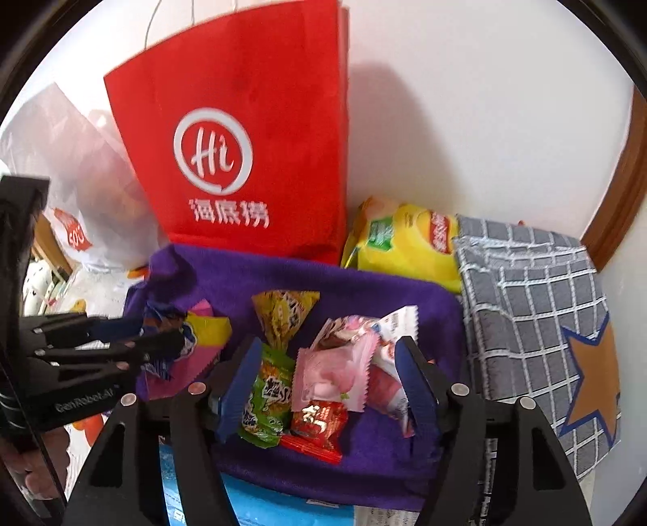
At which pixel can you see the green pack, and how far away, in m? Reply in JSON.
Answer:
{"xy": [267, 397], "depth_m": 0.157}

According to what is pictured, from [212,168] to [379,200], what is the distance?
20.3cm

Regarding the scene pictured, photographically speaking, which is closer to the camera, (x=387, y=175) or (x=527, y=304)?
(x=527, y=304)

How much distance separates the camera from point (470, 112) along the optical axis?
21.1cm

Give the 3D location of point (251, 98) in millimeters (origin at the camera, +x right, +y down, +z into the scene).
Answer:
(-53, -123, 135)

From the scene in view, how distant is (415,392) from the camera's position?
82 millimetres

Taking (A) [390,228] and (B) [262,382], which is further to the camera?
(A) [390,228]

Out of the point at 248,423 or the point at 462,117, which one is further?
the point at 462,117

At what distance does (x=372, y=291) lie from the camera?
0.25 m

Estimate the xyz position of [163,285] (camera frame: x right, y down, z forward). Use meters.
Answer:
(-0.194, 0.012, 0.246)

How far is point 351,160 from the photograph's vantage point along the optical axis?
0.29 meters

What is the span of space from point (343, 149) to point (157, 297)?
0.833ft

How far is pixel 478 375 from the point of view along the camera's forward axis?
170mm

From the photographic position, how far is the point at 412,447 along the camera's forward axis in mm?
159

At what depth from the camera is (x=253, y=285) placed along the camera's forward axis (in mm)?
270

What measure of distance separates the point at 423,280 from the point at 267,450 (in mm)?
217

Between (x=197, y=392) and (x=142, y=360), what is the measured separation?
2.99 inches

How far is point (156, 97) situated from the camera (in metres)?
0.13

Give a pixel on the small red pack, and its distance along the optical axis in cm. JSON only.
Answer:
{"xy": [320, 421], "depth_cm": 16.1}
